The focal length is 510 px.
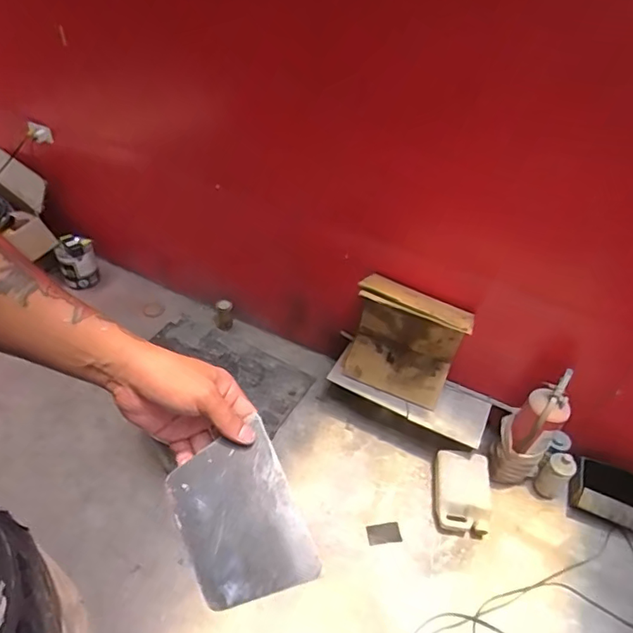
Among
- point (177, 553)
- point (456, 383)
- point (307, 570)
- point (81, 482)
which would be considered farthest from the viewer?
point (456, 383)

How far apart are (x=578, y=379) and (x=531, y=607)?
736 millimetres

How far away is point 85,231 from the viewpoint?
2283mm

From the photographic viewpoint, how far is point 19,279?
0.386 meters

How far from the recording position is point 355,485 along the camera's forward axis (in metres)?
1.875

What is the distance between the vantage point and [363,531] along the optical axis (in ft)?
5.759

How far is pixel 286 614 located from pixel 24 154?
2040 mm

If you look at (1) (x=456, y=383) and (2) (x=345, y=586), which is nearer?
(2) (x=345, y=586)

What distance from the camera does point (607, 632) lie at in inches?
61.91

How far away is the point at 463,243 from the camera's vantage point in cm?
151.7

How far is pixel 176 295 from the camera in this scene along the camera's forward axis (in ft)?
7.575

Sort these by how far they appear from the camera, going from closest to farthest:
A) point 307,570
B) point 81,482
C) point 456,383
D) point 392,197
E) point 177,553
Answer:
point 307,570, point 392,197, point 177,553, point 81,482, point 456,383

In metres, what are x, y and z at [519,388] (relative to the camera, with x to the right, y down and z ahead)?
(0.741, 0.265, 1.860)

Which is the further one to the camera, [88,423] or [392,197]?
[88,423]

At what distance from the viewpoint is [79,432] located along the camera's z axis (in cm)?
186.4

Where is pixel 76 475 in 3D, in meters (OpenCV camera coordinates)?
(-0.853, 0.563, 1.809)

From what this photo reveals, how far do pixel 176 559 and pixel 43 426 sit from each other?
694 mm

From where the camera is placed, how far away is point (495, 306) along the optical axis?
5.712 feet

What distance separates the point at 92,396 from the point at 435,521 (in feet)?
4.361

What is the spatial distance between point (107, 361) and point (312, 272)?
5.078 feet

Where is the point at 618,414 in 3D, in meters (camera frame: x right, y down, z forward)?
(1.007, 0.327, 1.700)

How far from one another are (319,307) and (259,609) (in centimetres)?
106.6

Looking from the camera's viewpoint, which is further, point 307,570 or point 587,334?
point 587,334
